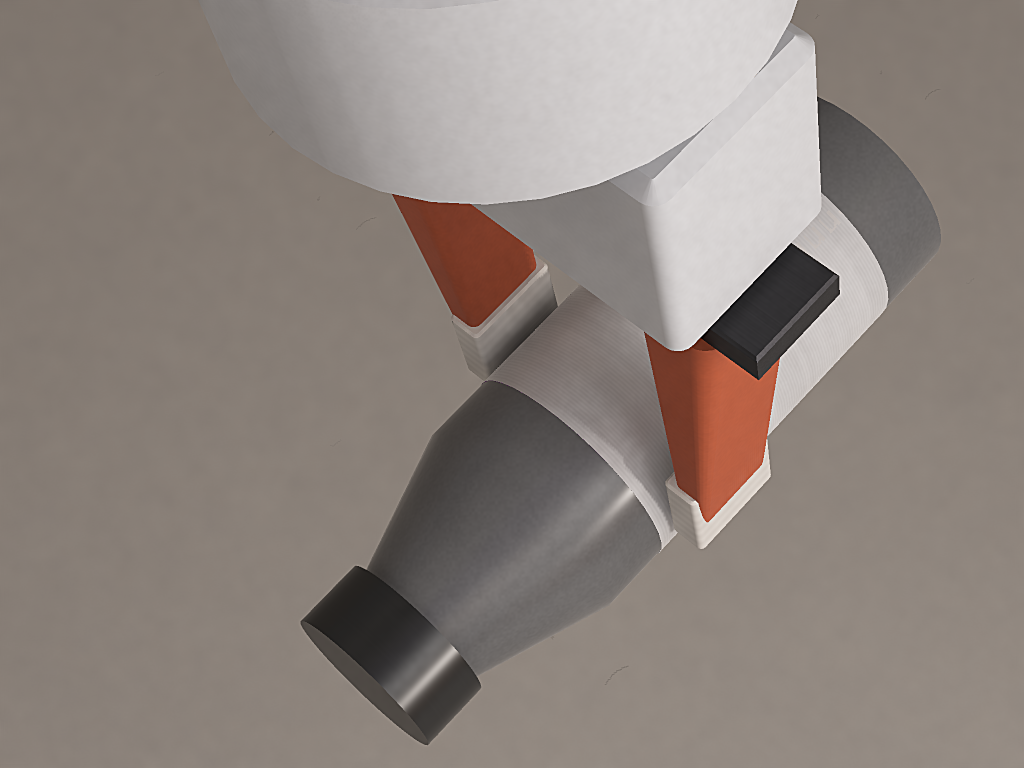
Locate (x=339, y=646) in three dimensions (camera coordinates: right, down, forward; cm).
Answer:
(-2.8, 4.3, 35.9)

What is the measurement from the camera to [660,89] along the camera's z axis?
0.801ft

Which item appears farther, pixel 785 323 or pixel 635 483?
pixel 635 483

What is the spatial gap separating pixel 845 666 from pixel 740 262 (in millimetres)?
551

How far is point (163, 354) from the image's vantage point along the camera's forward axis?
3.121 feet

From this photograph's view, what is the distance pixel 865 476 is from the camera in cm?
89.1

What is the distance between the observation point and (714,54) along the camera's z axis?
0.246 m

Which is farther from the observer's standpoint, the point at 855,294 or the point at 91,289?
the point at 91,289

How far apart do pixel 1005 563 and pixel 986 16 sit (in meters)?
0.405

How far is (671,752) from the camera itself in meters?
0.784

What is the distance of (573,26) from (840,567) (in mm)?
645

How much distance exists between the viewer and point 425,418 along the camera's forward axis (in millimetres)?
919

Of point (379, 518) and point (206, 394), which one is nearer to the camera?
point (379, 518)

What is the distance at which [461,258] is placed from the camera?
360 mm

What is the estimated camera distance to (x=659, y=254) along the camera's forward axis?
0.268m

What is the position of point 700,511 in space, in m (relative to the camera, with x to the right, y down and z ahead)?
(0.031, 0.021, 0.361)

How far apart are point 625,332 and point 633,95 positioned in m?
0.131
